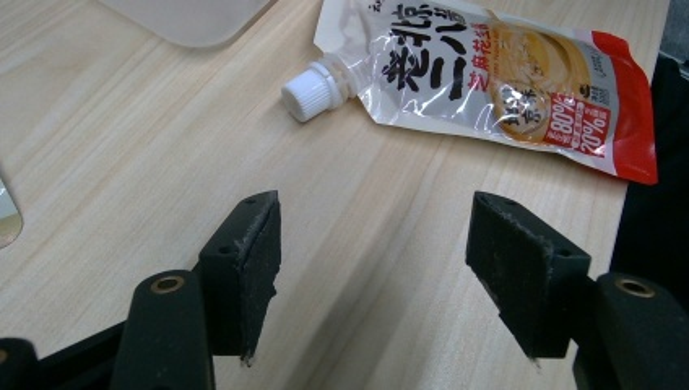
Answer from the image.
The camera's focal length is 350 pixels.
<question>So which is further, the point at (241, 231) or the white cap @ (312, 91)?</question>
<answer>The white cap @ (312, 91).</answer>
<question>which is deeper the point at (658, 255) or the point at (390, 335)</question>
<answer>The point at (658, 255).</answer>
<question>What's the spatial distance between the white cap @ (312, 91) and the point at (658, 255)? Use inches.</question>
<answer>9.1 in.</answer>
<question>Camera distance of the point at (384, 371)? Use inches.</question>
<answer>4.8 in.</answer>
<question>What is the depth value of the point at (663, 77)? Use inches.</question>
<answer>11.4 in.</answer>
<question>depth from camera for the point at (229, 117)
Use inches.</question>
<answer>6.0 in.</answer>
